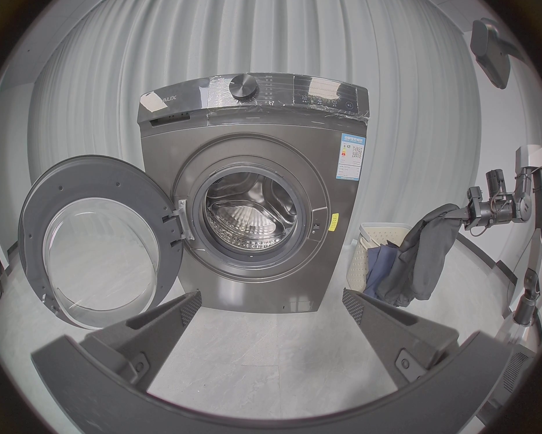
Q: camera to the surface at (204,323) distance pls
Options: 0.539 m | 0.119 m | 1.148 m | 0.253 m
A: 0.539 m
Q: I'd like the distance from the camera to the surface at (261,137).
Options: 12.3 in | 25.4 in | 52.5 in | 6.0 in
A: 12.3 in
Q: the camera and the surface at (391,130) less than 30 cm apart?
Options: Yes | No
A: No
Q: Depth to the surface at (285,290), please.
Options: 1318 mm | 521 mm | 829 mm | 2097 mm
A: 521 mm
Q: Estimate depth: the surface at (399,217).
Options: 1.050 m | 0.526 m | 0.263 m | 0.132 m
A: 1.050 m
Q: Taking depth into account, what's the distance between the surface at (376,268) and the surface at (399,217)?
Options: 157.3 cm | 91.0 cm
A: 91.0 cm
